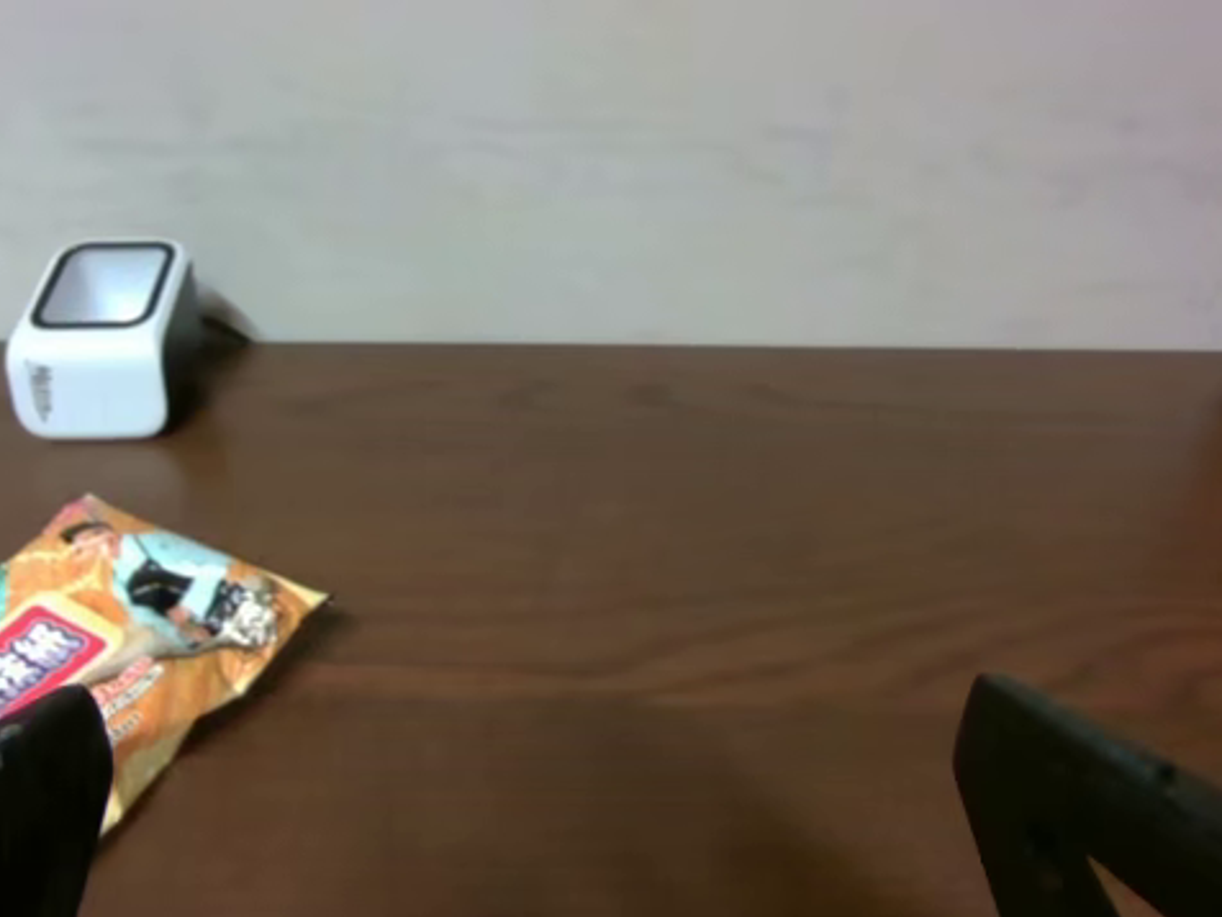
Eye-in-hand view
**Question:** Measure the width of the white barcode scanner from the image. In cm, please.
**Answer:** Looks like 13.6cm.

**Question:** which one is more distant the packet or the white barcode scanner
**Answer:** The white barcode scanner is more distant.

